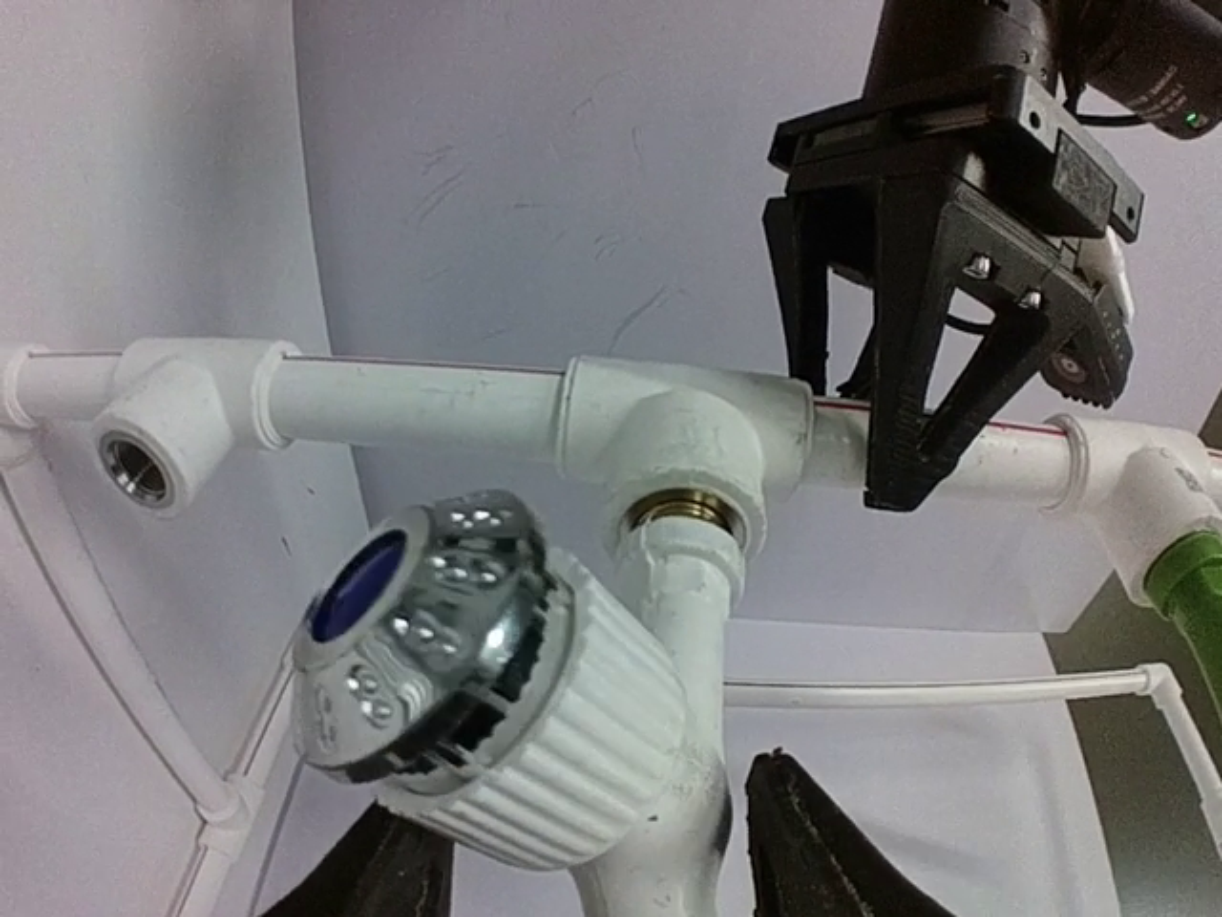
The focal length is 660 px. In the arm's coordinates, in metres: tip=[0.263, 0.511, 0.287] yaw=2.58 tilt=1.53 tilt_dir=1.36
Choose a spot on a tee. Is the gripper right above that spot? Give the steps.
Tee: at (667, 430)
Spot straight below the gripper: left of the image
Offset right in the image ≈ 0.052 m
Offset up in the image ≈ -0.060 m
Image right, in the arm's axes = (cos(yaw), sin(yaw)) = (cos(2.58), sin(2.58)) = (-0.846, 0.533)
Image up, in the arm's axes = (-sin(yaw), cos(yaw)) = (-0.533, -0.846)
Move = offset right · image right + offset up · image up = 0.052 · (-0.846, 0.533) + (-0.060) · (-0.533, -0.846) = (-0.012, 0.078) m
New position = tip + move = (0.263, 0.511) + (-0.012, 0.078) = (0.251, 0.589) m
Length of the move = √((-0.012)² + 0.078²) = 0.079 m
Lined up (within 0.02 m)? 0.079 ≥ 0.02, so no
